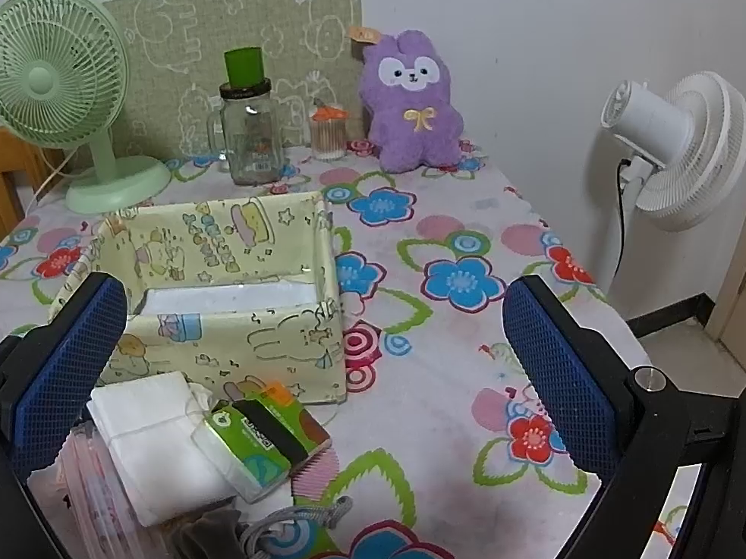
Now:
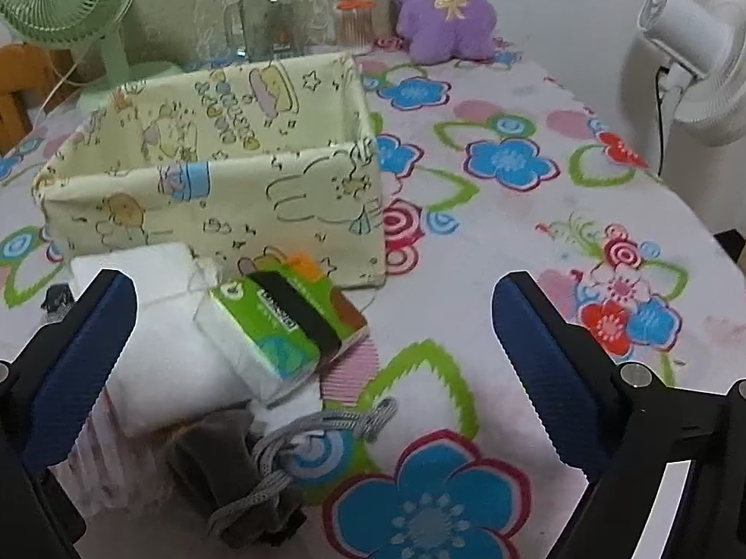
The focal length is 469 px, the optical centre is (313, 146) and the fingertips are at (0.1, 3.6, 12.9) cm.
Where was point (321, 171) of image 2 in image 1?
[291, 325]
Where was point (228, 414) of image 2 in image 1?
[221, 511]
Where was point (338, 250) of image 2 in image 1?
[306, 379]
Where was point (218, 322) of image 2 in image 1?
[211, 444]
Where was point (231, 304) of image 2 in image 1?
[221, 430]
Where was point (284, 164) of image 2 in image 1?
[262, 320]
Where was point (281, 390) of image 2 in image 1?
[261, 493]
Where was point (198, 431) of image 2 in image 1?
[200, 526]
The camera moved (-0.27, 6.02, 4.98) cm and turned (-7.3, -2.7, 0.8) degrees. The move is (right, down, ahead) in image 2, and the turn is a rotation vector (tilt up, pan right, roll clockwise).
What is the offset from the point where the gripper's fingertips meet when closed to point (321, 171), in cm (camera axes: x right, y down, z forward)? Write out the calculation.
Match in image 1: (291, 325)
Lens distortion: too large to triangulate
Depth ≈ 22.7 cm
Right of the camera = (x - centre x) · depth / focal length = (321 - 313) · 22.7 / 469 = 0.4 cm
Down from the camera = (y - centre y) · depth / focal length = (171 - 146) · 22.7 / 469 = 1.2 cm
From the fingertips = (right, down, depth) - fingertips = (0.4, 1.2, 22.7) - (0.1, 3.6, 12.9) = (0.3, -2.4, 9.8) cm
Would the fingertips close on that exact spot? no
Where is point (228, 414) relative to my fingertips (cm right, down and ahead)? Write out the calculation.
Match in image 1: (221, 511)
Lens distortion: too large to triangulate
Depth ≈ 15.4 cm
Right of the camera ≈ -3.2 cm
Down from the camera ≈ 10.1 cm
From the fingertips = (right, down, depth) - fingertips = (-3.2, 10.1, 15.4) - (0.1, 3.6, 12.9) = (-3.3, 6.5, 2.5) cm
Would the fingertips close on that exact spot? no
